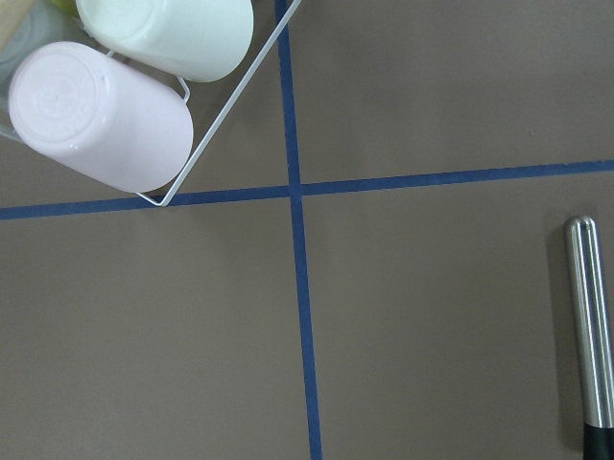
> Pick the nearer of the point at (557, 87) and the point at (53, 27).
The point at (53, 27) is in front.
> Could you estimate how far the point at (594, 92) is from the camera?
The depth is 0.388 m.
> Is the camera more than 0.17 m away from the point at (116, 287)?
Yes.
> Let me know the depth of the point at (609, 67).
Estimated at 0.388 m.
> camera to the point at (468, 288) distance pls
About 0.386 m.
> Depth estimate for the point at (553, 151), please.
About 0.387 m.
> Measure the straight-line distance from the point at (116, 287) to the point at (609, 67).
Roughly 0.467 m.
